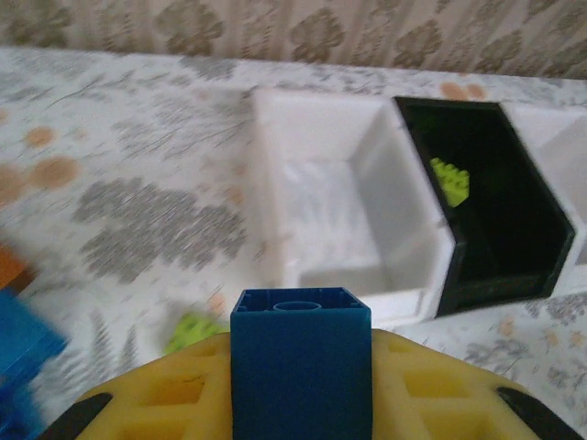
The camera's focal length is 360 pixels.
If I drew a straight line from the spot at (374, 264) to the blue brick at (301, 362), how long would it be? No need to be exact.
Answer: Roughly 25 cm.
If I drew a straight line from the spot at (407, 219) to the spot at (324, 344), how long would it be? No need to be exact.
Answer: Roughly 22 cm.
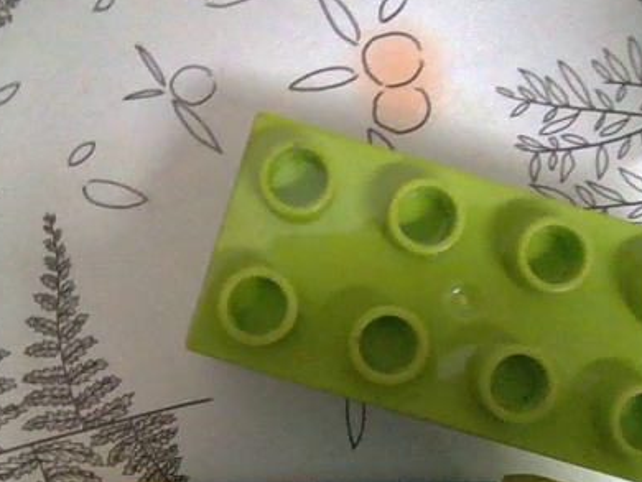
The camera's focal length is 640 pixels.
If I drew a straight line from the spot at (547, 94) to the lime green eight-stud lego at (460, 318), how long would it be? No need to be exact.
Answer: Roughly 4 cm.
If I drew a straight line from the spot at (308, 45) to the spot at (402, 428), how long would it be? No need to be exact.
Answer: Roughly 6 cm.
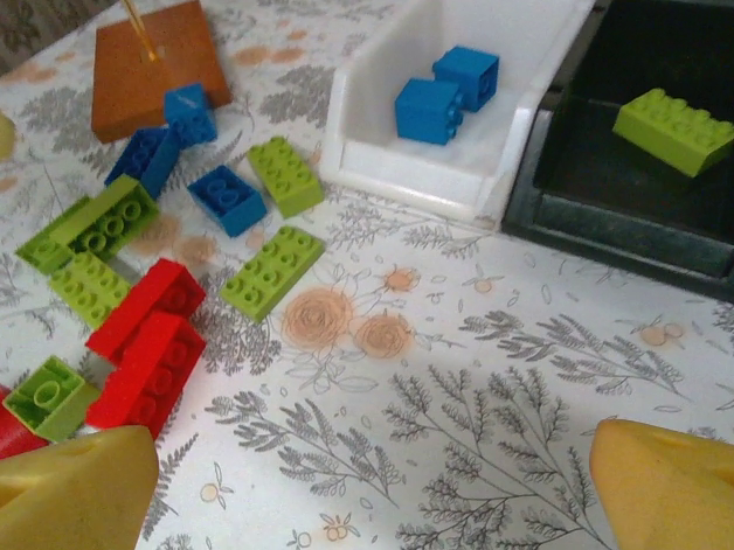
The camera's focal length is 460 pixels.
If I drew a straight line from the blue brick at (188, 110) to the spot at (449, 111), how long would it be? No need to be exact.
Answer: Roughly 20 cm.
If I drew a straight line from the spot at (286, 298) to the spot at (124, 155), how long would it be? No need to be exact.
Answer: Roughly 19 cm.
